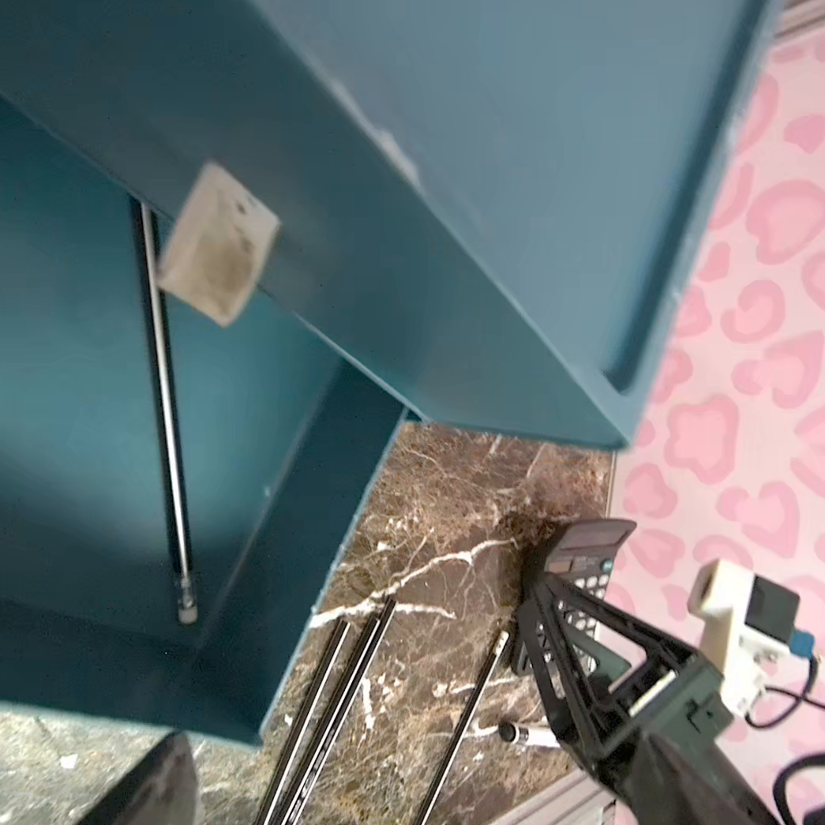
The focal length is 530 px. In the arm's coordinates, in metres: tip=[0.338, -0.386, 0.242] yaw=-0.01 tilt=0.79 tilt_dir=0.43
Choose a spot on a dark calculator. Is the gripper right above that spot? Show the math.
Dark calculator: pixel (591, 547)
Where the gripper would land: (151, 557)
Gap right in the image ≈ 0.378 m
Gap up in the image ≈ -0.084 m
Image right, in the arm's axes = (cos(yaw), sin(yaw)) = (cos(-0.01), sin(-0.01)) = (1.000, -0.010)
Image up, in the arm's axes = (-sin(yaw), cos(yaw)) = (0.010, 1.000)
Move = gap right × image right + gap up × image up = 0.378 × (1.000, -0.010) + (-0.084) × (0.010, 1.000) = (0.377, -0.088) m
Goal = tip + move = (0.338, -0.386) + (0.377, -0.088) = (0.715, -0.474) m
Length of the move = √(0.377² + (-0.088)²) = 0.387 m
Lined up (within 0.02 m)? 0.387 ≥ 0.02, so no
